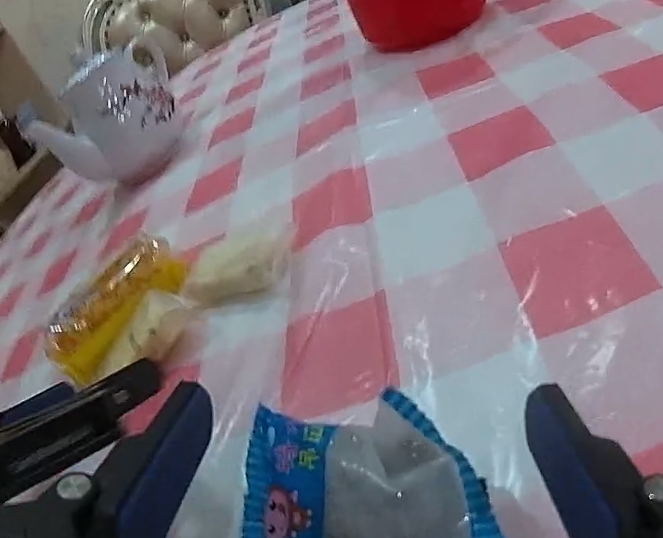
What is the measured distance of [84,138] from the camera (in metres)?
0.451

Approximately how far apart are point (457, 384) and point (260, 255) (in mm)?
140

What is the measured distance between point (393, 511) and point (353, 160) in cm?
24.7

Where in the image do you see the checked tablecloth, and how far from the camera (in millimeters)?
[641, 209], 177 millimeters

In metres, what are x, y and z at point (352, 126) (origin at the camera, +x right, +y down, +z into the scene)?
(0.015, -0.107, 0.357)

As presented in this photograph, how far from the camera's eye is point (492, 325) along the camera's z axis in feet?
0.591

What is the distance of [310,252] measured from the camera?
10.75 inches

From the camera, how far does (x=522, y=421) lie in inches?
5.83

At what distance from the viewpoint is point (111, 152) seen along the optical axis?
1.503ft

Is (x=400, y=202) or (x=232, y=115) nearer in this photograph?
(x=400, y=202)

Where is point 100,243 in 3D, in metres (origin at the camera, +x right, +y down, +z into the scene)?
(-0.232, -0.024, 0.452)

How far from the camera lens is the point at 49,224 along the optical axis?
0.602 m

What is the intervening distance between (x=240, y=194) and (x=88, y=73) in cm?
23.8

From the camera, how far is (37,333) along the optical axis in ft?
1.303

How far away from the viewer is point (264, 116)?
467 millimetres

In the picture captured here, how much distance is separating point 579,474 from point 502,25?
39.1 centimetres

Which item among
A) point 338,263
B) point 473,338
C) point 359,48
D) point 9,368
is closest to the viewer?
point 473,338

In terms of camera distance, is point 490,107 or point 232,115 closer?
point 490,107

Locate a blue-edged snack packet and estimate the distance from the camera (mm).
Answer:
[369,522], 115 mm
